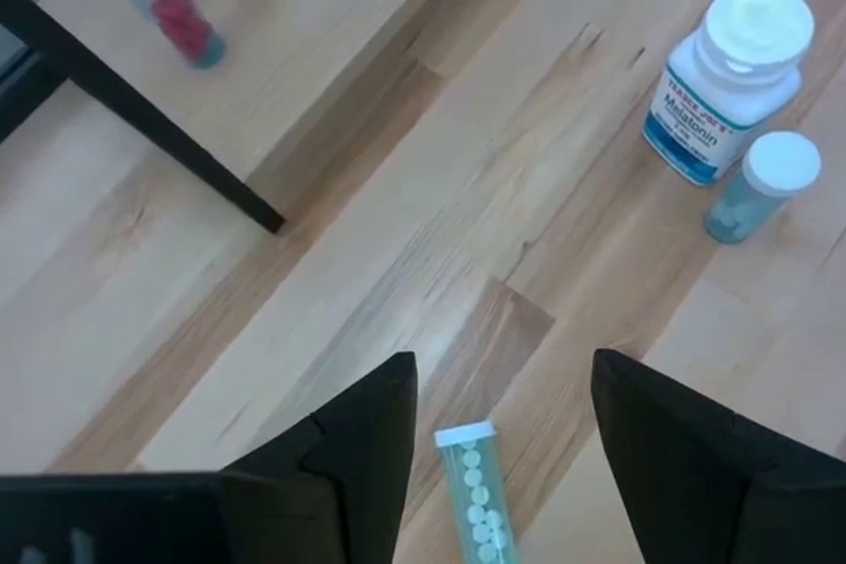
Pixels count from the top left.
What sign is the white bottle at (730, 82)'s horizontal offset from centre if leftward counts as positive, positive or negative?
[A] negative [B] positive
[A] negative
Which side of centre would the white bottle at (730, 82) appear on in a copy of this photo wrongly mirrored left-to-right once, right or left?
[A] left [B] right
[A] left
